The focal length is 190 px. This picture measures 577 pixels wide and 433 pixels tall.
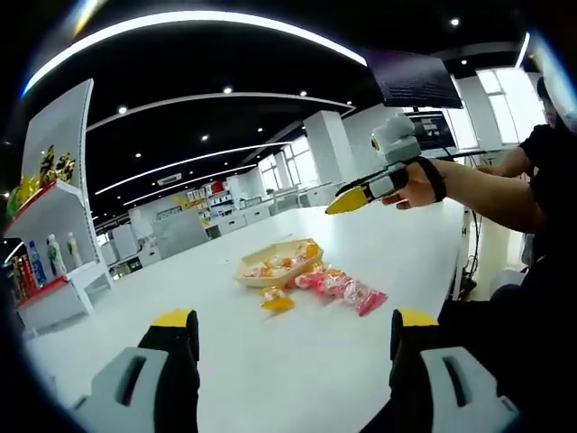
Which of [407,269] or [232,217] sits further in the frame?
[232,217]

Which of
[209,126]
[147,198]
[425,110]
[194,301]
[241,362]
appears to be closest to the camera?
[241,362]

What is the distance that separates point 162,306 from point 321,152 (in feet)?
14.691

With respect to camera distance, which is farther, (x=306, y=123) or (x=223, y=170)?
(x=223, y=170)

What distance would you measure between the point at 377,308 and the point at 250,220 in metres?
2.509

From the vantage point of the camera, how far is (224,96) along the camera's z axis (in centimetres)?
271.9

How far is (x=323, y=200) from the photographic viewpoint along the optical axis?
11.883 ft

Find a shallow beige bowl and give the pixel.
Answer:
[287, 267]

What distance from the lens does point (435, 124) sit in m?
0.722

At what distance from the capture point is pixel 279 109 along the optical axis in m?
3.854

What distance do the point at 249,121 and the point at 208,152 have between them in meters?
1.660

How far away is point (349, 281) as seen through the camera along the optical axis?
0.261 meters

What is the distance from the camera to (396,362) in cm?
5.7

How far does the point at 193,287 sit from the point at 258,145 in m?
5.529

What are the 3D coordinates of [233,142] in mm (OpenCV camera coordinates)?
(-1713, -2200, 4875)

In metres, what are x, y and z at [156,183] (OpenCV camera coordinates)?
(-4.470, -1.181, 4.900)

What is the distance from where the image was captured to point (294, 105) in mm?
3845

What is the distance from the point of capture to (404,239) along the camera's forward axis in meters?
0.381
